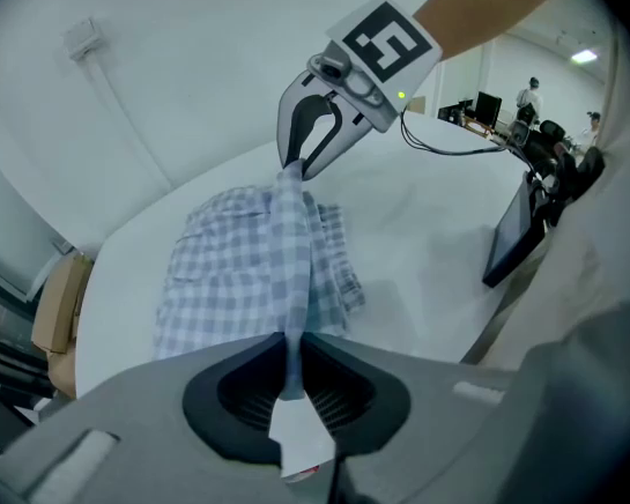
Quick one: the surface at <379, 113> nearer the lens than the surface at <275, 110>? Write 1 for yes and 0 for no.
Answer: 1
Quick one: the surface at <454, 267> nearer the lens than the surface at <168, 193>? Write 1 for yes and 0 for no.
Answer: 1
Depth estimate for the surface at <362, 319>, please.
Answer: 16.5 cm
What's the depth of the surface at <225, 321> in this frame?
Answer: 16.7 cm
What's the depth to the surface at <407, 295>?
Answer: 17.3 cm
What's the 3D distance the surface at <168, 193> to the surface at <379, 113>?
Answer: 57.9 cm
